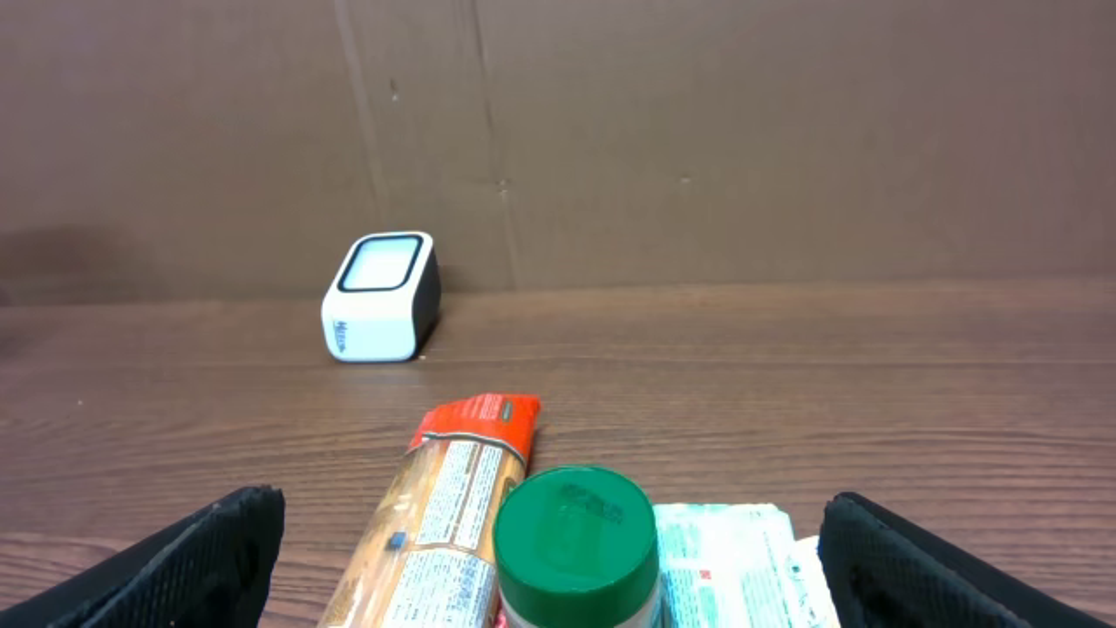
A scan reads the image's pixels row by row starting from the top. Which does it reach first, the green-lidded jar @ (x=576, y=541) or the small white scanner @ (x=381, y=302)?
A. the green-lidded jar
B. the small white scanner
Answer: B
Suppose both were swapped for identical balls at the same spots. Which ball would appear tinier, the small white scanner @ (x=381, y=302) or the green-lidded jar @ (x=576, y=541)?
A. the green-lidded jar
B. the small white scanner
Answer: B
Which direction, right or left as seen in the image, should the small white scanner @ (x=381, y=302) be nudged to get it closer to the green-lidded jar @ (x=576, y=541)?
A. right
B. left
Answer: A
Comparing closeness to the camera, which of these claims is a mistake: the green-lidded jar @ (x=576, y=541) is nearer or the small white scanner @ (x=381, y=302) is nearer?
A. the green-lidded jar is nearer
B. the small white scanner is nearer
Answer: B
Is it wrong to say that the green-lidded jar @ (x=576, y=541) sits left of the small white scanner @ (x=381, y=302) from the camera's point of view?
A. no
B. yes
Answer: B
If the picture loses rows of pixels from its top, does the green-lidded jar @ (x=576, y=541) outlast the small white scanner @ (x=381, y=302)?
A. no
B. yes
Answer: B
